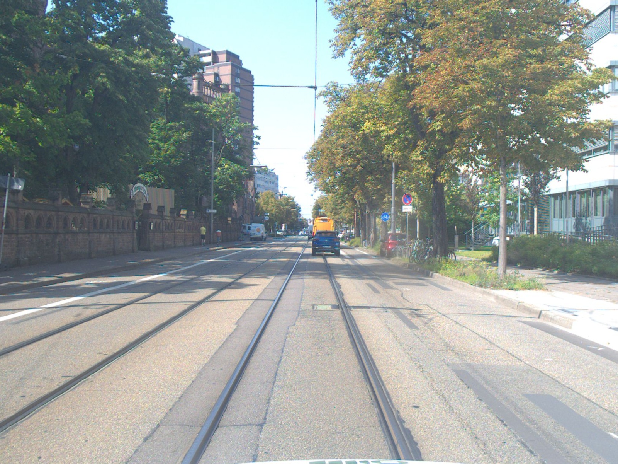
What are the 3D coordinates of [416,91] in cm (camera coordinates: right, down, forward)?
(356, -444, 2060)

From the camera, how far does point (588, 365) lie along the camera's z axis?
772 centimetres

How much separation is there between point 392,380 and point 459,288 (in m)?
13.1

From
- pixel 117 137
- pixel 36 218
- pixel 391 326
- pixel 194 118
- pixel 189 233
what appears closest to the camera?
pixel 391 326

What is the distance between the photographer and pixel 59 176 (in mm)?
35819

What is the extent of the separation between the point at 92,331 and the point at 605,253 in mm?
18482

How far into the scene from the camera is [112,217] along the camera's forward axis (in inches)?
1285

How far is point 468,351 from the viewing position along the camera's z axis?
846 cm

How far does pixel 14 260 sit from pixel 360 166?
1191 inches

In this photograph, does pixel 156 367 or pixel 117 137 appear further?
pixel 117 137

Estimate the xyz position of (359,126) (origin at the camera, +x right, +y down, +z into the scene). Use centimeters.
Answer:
(241, -479, 2963)

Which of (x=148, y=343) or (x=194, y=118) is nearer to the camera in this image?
(x=148, y=343)

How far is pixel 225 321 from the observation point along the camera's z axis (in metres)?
10.8

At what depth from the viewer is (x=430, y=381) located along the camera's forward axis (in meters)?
6.51

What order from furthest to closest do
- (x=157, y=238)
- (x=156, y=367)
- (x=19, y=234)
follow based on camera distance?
1. (x=157, y=238)
2. (x=19, y=234)
3. (x=156, y=367)

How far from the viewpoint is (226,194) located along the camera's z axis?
223ft

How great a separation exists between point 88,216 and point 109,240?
3.02m

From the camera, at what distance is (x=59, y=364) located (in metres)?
7.24

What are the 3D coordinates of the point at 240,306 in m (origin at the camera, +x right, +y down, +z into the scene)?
(-1.39, 1.44, 12.73)

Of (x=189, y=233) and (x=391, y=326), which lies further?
(x=189, y=233)

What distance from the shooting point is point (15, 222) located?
2214 centimetres

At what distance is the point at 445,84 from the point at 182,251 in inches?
1110

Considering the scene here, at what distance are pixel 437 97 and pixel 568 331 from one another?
1070 cm
